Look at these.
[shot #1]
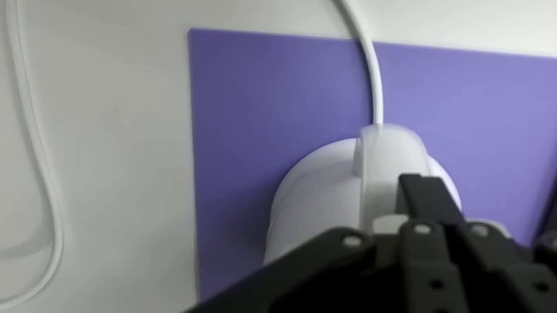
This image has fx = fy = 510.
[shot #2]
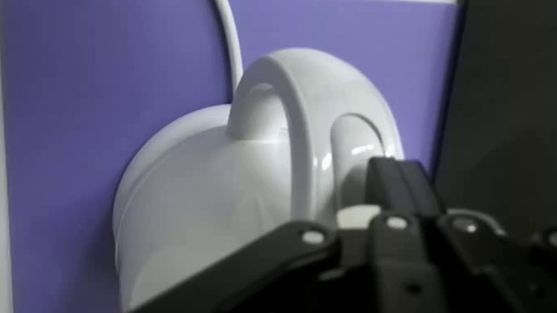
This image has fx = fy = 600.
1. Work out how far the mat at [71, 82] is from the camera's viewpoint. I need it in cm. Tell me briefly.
It's 31.6 cm away.
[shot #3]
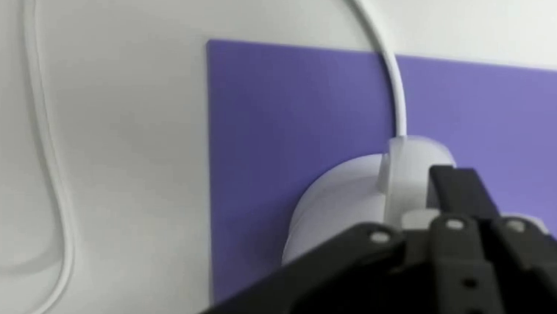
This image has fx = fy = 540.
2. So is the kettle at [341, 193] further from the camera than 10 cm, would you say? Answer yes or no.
yes
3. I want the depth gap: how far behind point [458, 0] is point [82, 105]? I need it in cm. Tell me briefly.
Around 7.3 cm, I think.
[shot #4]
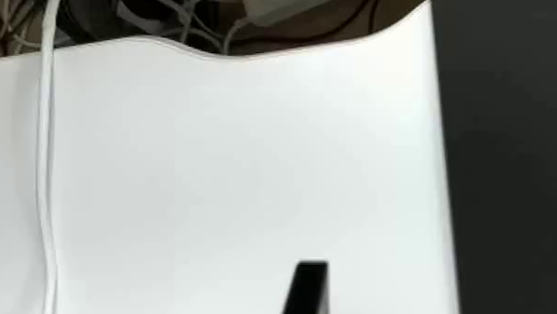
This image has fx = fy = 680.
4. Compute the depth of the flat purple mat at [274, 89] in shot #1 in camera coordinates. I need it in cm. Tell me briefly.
The flat purple mat at [274, 89] in shot #1 sits about 32.4 cm away.
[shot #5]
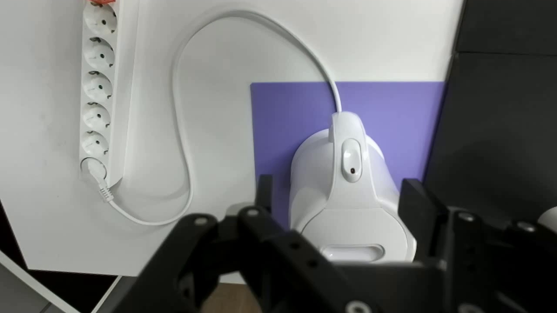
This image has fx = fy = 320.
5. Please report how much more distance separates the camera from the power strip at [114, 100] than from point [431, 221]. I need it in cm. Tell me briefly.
Something like 28.4 cm.
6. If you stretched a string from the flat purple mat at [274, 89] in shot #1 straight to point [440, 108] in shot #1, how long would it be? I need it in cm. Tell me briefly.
Straight line: 10.6 cm.
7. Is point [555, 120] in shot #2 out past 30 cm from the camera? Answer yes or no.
yes
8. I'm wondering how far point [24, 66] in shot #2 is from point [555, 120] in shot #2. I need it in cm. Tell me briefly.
It comes to 31.8 cm.
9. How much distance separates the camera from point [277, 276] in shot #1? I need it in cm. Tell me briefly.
Roughly 10.7 cm.
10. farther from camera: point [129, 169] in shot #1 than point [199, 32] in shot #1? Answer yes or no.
yes
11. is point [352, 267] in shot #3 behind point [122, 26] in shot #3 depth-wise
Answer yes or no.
no
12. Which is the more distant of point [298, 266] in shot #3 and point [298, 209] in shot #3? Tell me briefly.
I think point [298, 209] in shot #3.
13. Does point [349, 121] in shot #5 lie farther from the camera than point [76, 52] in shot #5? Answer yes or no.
no
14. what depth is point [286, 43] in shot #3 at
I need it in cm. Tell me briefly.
I'd say 32.0 cm.
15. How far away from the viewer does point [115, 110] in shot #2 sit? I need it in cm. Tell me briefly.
Around 32.5 cm.
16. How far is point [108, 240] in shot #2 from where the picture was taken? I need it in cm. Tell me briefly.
About 34.6 cm from the camera.
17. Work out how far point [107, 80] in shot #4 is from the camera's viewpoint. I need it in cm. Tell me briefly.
Looks like 60.9 cm.
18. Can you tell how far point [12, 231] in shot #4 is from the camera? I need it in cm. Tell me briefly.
66.6 cm or so.
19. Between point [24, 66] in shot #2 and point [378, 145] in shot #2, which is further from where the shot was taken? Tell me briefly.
Point [24, 66] in shot #2 is farther.
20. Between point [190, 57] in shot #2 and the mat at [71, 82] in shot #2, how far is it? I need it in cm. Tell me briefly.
Around 6.3 cm.
